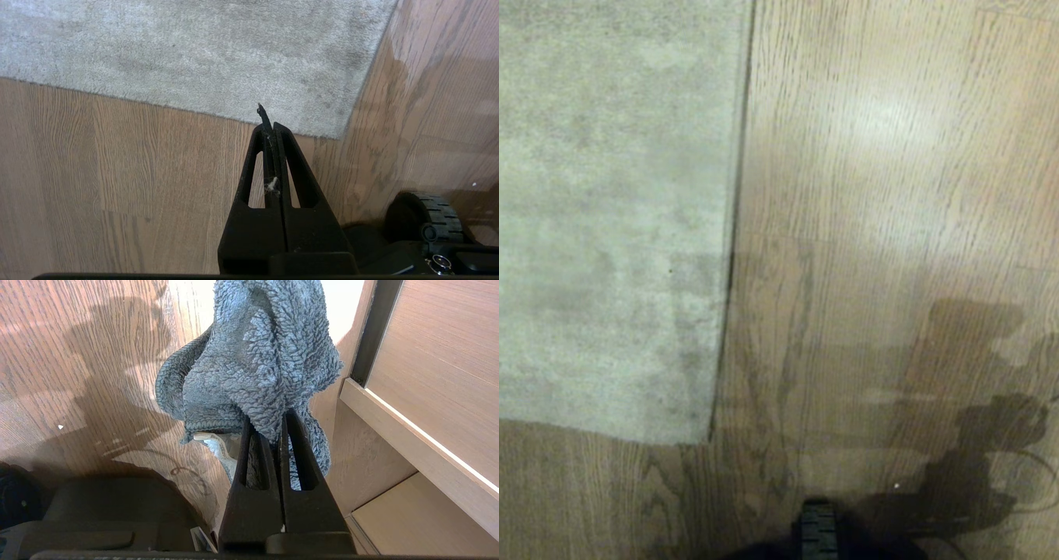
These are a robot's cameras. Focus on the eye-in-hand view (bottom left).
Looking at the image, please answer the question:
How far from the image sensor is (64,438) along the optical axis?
44.3cm

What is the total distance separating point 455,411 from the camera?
1.262ft

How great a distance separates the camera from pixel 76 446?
0.460 metres

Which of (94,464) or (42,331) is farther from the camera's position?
(94,464)

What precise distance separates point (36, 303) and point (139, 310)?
0.121 meters

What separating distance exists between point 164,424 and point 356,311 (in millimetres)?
443

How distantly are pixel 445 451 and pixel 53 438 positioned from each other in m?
0.673

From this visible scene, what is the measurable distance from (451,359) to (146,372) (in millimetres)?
482

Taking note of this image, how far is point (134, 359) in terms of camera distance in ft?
1.333

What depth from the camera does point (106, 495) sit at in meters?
0.443

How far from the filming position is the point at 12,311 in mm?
316

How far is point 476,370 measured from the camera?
0.343 metres

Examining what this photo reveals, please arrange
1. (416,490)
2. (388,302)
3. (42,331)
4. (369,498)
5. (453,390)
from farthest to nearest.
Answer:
(369,498) → (416,490) → (388,302) → (453,390) → (42,331)

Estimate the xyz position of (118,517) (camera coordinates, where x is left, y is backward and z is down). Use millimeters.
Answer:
(213, -413, 166)

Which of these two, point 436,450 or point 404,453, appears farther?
point 404,453

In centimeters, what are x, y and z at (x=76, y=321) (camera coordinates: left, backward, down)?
(23.6, -34.6, -13.4)

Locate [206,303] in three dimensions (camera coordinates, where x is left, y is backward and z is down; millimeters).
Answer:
(64, -396, -180)

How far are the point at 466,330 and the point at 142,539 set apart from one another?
551 millimetres

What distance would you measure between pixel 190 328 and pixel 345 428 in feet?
1.673

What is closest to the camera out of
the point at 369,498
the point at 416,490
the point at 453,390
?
the point at 453,390

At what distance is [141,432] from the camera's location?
0.493 metres

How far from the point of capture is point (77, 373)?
0.386 m

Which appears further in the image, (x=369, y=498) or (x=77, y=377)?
(x=369, y=498)
